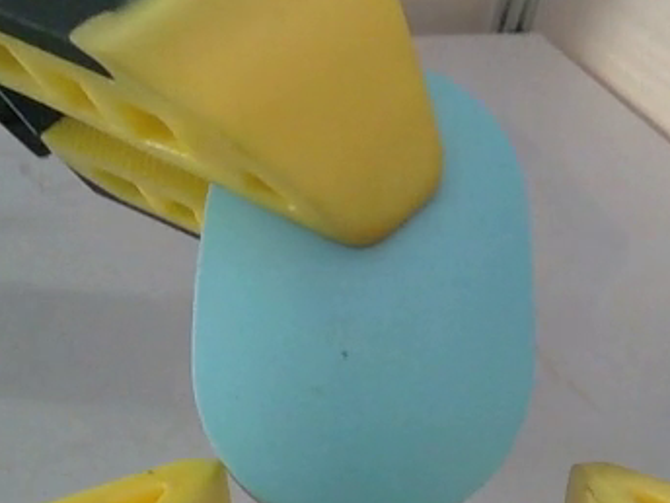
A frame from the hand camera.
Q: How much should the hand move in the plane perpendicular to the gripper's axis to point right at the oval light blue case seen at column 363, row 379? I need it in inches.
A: left: 0.2 inches, then up: 0.7 inches
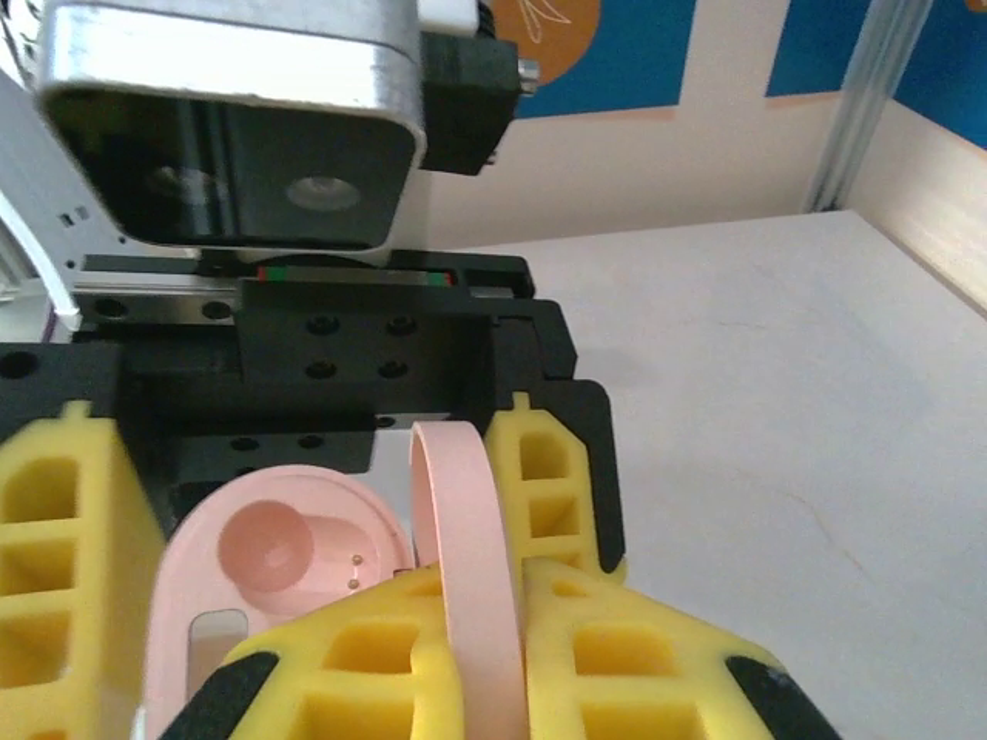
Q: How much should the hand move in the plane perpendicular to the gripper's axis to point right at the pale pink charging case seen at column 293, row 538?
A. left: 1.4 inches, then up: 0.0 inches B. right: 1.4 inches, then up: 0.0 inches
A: A
